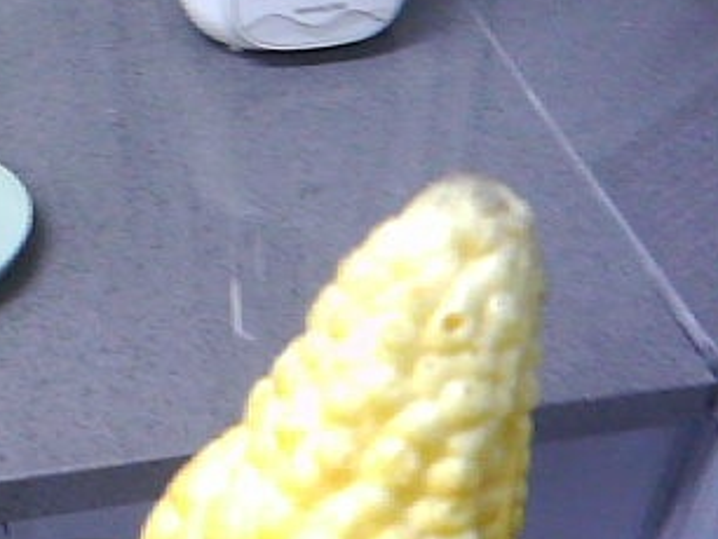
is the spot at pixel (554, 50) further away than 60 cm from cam Yes
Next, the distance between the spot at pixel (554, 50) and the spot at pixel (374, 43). Approximately 15.9 cm
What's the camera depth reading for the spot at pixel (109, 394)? Approximately 68.5 cm
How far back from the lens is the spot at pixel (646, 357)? Approximately 74.3 cm
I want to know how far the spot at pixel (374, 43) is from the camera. Approximately 103.7 cm
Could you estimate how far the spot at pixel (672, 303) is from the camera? Approximately 78.6 cm
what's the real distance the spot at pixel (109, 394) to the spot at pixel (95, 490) Approximately 6.3 cm
